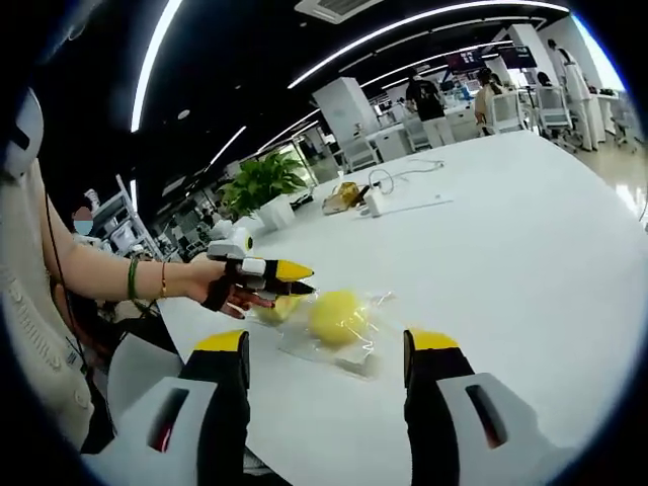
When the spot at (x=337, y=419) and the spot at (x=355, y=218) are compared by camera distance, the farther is the spot at (x=355, y=218).
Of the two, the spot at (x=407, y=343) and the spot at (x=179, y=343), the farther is the spot at (x=179, y=343).
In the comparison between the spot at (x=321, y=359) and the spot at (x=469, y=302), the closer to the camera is the spot at (x=469, y=302).
